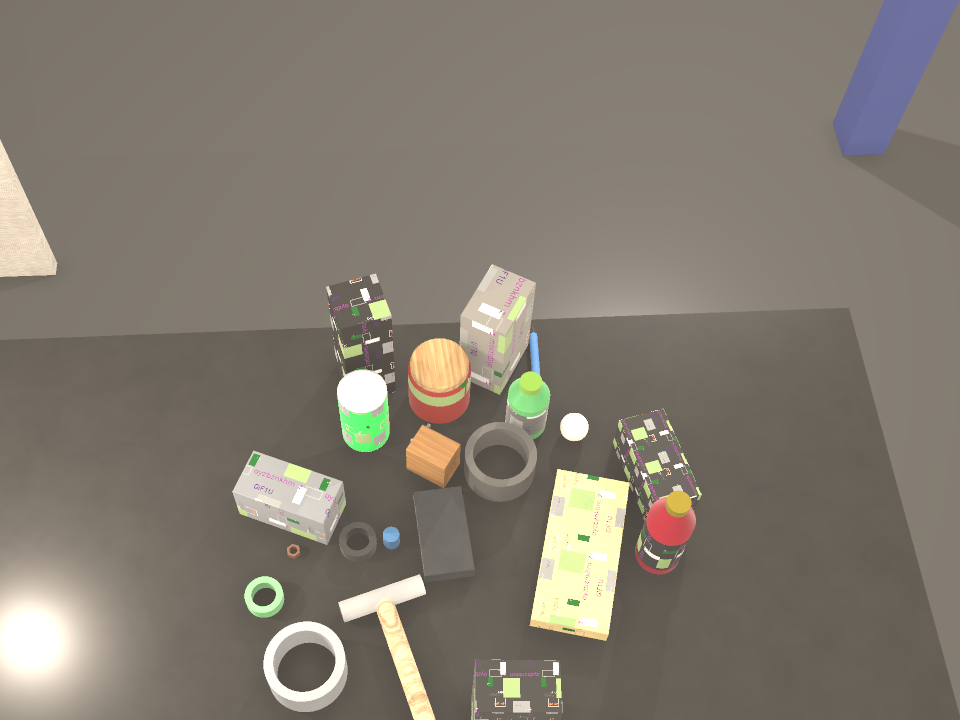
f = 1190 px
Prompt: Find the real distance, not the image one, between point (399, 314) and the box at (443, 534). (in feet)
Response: Approx. 4.5 ft

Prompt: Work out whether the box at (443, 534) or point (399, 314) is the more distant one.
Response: Point (399, 314)

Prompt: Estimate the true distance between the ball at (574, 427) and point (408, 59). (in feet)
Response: Approx. 6.4 ft

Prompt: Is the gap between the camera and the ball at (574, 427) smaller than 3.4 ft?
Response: No

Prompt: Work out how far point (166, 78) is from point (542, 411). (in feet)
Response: Approx. 6.8 ft

